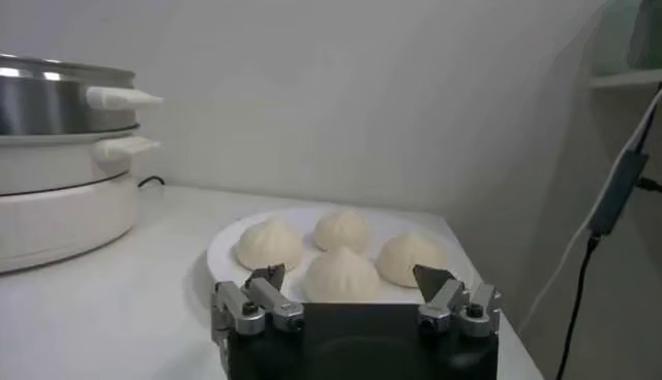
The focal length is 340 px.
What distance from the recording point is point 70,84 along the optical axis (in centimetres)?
34.8

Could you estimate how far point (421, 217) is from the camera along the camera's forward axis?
0.671 meters

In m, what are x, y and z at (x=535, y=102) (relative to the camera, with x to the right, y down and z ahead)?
(0.365, -0.162, 0.613)

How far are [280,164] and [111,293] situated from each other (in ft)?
1.294

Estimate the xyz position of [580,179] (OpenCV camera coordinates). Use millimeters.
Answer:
(466, -23, 636)

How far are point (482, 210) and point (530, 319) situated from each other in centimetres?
27.8

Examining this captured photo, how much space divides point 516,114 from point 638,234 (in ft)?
0.971

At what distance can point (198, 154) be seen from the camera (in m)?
0.716

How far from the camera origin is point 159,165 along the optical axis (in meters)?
0.735

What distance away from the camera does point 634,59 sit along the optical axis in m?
0.543

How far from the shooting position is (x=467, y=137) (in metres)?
0.643

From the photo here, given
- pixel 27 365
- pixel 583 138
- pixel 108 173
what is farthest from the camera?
pixel 583 138

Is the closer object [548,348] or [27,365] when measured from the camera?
[27,365]

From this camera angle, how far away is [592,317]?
66.9 cm

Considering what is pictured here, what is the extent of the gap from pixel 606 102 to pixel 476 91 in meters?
0.227

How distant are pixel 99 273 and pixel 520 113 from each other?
0.705 metres

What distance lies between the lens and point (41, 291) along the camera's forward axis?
357 millimetres

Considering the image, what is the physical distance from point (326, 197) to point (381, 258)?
0.321 meters

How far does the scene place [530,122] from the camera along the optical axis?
2.043 ft

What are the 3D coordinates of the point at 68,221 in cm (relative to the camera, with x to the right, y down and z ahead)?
(-30.5, 3.4, 38.4)

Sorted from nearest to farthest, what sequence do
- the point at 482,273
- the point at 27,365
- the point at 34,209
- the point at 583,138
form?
the point at 27,365
the point at 34,209
the point at 583,138
the point at 482,273

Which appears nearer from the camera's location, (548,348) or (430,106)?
(430,106)

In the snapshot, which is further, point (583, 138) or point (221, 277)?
point (583, 138)
